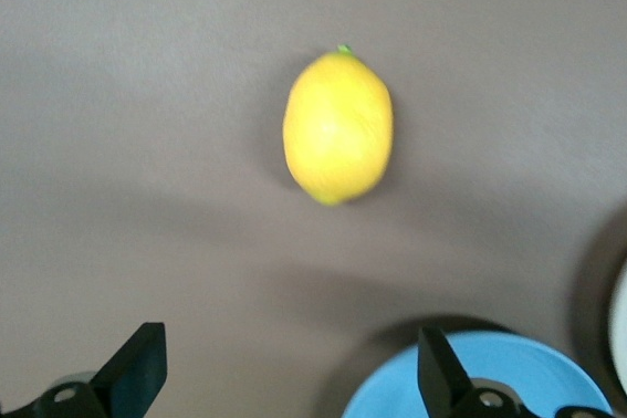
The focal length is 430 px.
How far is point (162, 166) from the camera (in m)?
0.292
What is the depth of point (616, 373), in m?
0.309
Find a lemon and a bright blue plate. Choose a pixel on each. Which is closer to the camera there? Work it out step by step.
Lemon: at (336, 129), depth ≈ 22.7 cm
Bright blue plate: at (386, 413), depth ≈ 30.8 cm
Compare the depths: 22.7 < 30.8
Closer to the camera: lemon
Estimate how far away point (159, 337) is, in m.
0.144
